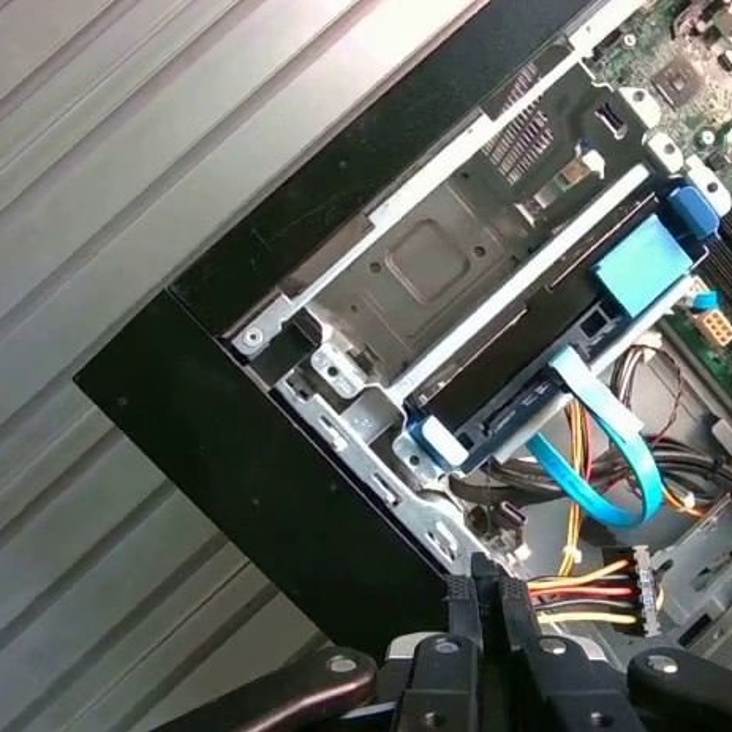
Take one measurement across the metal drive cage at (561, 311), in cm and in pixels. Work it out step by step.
Physical span: about 13.9 cm
Opposite edges: (365, 484), (714, 177)
Span in the image = sqrt((714 - 365)^2 + (484 - 177)^2) = 465 px
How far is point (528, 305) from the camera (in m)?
0.193
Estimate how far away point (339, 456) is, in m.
0.175
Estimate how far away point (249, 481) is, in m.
0.167
